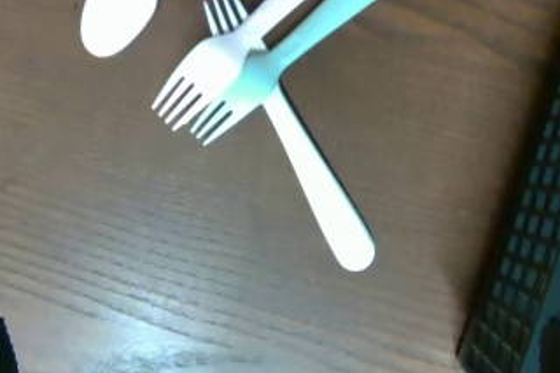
left or right the white utensil handle near [333, 209]	right
the white spoon near [119, 6] L/R	left
